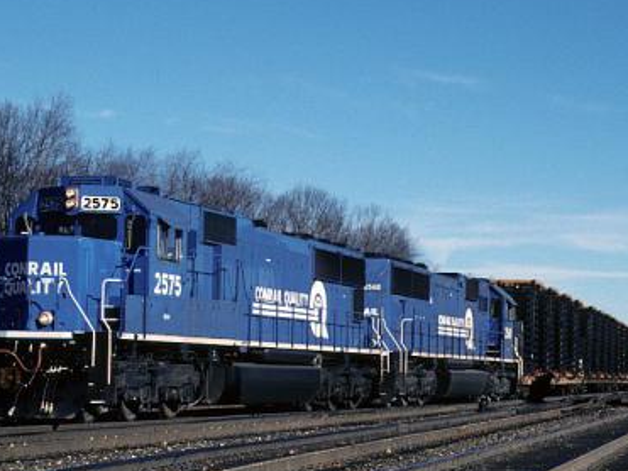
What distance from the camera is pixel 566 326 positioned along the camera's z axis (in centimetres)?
5565

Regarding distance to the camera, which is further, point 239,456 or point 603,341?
point 603,341

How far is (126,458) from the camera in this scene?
16887 millimetres

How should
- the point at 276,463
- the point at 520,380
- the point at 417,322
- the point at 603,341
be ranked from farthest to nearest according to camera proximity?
1. the point at 603,341
2. the point at 520,380
3. the point at 417,322
4. the point at 276,463

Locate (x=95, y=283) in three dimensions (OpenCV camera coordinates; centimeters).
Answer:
(-375, 83, 2249)

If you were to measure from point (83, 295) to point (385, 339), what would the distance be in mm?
13887

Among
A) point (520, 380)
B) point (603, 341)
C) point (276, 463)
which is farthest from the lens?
point (603, 341)

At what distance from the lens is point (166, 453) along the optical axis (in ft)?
57.3

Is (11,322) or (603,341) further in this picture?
(603,341)

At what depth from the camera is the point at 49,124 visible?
4979 cm

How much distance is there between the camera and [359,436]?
73.4 feet

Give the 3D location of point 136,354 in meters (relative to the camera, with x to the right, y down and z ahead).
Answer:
(-3.09, 2.08, 22.81)

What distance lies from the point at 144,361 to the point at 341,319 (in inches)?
388

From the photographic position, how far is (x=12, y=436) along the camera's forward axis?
19.5m

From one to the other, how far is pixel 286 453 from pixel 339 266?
14.3 m

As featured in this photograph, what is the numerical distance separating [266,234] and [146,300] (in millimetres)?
5941

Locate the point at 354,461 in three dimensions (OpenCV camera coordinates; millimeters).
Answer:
(559, 3098, 17779)

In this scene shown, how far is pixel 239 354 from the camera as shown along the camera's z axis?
26.8 m

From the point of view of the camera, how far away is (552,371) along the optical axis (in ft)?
171

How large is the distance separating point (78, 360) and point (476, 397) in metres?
22.9

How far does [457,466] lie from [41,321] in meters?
7.97

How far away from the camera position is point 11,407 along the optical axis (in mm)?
21323

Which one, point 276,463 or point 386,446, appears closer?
point 276,463
